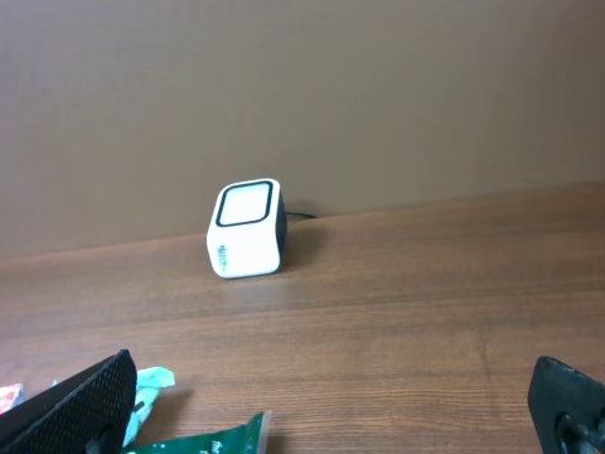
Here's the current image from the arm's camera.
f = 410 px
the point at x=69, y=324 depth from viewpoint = 51.6 centimeters
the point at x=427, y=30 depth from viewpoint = 50.3 centimeters
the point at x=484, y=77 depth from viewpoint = 51.6 centimeters
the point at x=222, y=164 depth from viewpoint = 63.2 centimeters
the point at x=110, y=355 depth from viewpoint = 44.0 centimeters
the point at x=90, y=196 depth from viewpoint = 69.4 centimeters
